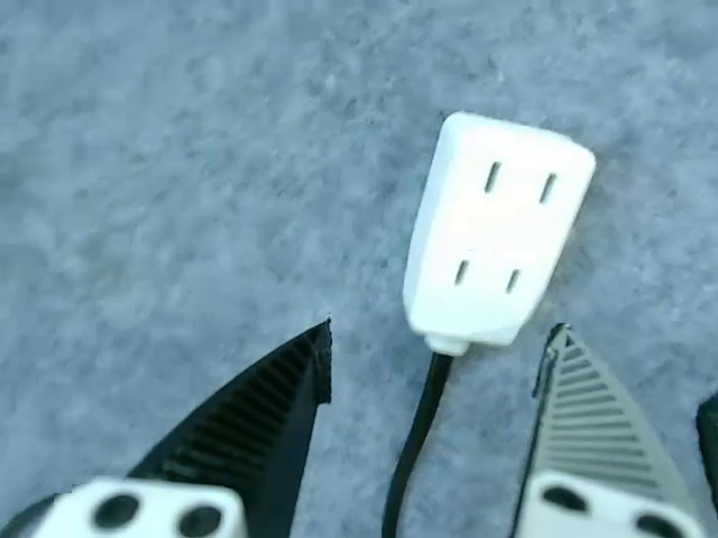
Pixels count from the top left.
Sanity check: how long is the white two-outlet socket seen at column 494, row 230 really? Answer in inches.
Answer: Around 2.3 in
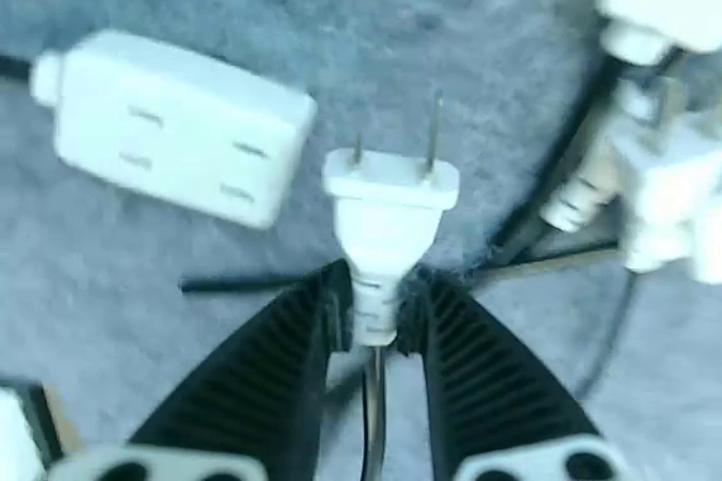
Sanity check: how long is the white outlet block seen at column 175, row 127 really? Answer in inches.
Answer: Around 2.3 in
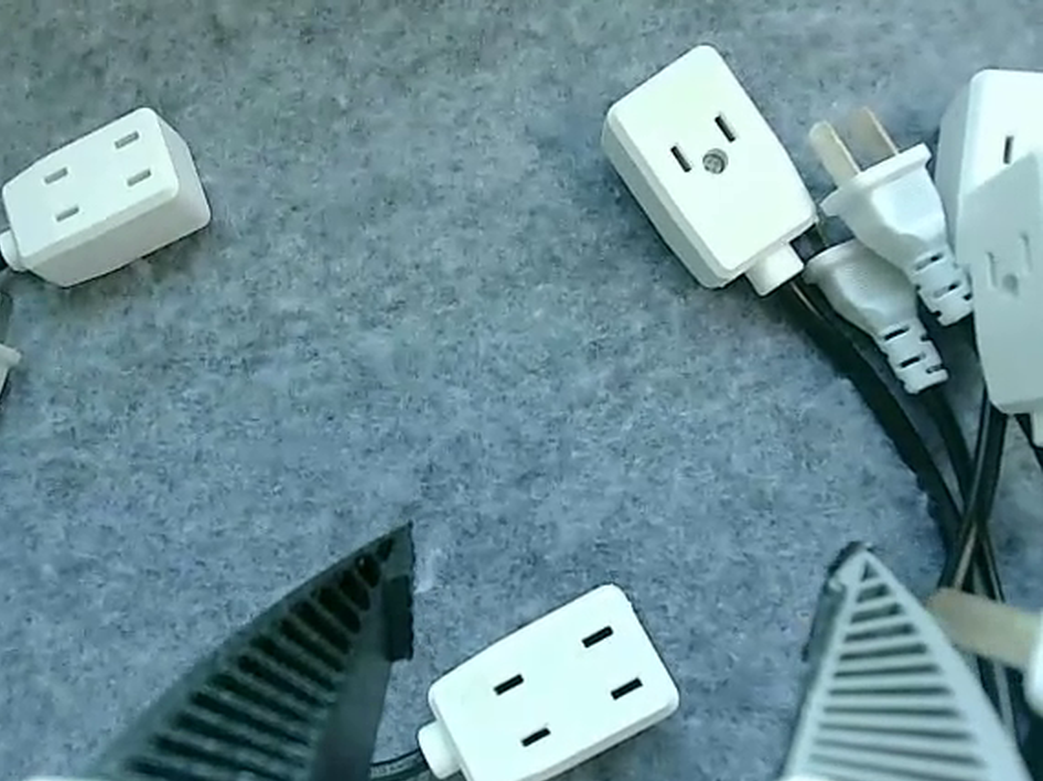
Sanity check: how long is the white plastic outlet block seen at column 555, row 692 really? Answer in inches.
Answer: Around 2.1 in
